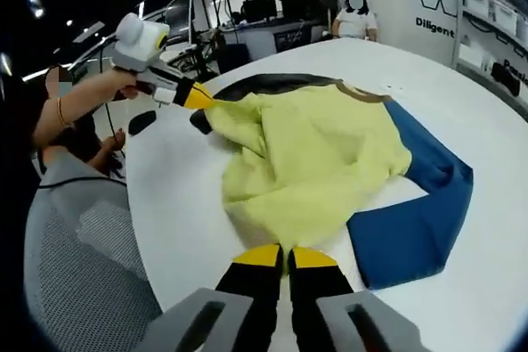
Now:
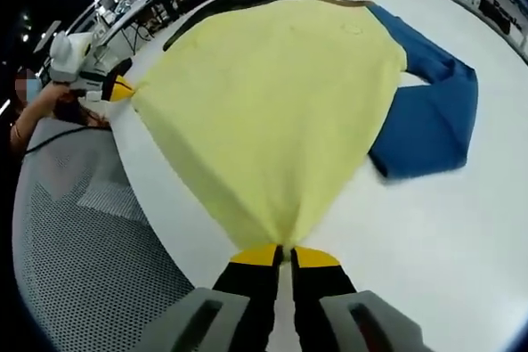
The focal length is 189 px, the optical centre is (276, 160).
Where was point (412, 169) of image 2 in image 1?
[391, 281]
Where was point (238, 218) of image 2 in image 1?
hidden
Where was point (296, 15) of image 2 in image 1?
[316, 110]
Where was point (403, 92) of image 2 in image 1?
[400, 208]
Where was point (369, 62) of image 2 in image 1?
[375, 177]
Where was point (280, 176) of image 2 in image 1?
hidden
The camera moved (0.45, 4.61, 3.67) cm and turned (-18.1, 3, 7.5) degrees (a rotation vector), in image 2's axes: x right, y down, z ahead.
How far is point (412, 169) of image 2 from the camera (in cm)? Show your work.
Same point in image 1: (391, 281)
Lens distortion: too large to triangulate
Estimated depth ≈ 11.7 cm
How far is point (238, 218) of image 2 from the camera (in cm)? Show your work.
Same point in image 1: hidden, so can't triangulate
Estimated depth ≈ 13.2 cm
